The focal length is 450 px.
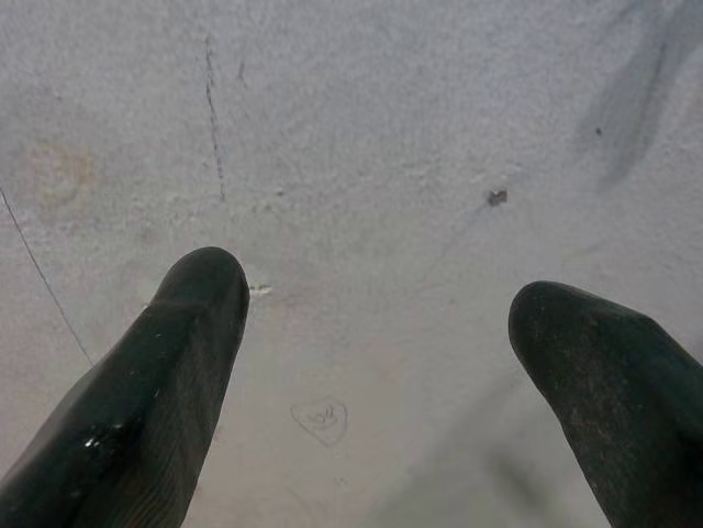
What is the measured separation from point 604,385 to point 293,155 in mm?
130

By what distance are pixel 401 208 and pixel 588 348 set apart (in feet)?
0.375

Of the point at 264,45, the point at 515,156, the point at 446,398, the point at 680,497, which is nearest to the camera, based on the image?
the point at 680,497

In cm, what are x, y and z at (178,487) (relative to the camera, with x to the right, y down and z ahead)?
(-2.6, 3.4, 6.6)

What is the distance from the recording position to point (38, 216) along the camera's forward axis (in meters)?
0.180

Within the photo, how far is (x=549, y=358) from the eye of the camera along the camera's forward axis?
0.089 meters

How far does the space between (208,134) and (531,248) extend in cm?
14.1

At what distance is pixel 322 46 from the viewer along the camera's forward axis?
0.484ft

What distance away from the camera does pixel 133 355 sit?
63mm

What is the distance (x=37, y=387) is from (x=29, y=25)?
18.0cm

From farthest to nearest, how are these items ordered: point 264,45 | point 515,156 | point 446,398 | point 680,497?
1. point 446,398
2. point 515,156
3. point 264,45
4. point 680,497

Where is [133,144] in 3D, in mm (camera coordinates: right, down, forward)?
(-80, -42, 164)

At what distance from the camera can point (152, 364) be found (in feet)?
0.204

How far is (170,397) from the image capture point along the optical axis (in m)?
0.062

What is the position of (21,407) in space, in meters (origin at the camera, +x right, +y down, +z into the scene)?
(-0.179, 0.081, 0.242)

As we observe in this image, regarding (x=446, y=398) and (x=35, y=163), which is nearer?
(x=35, y=163)

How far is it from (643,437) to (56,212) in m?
0.202

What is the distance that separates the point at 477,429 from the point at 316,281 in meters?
0.147

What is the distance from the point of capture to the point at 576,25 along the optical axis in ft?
0.481

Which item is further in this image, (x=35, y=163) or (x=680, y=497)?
(x=35, y=163)

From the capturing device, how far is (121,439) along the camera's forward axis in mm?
54

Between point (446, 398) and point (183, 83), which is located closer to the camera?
point (183, 83)

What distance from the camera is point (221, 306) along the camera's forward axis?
0.084 metres
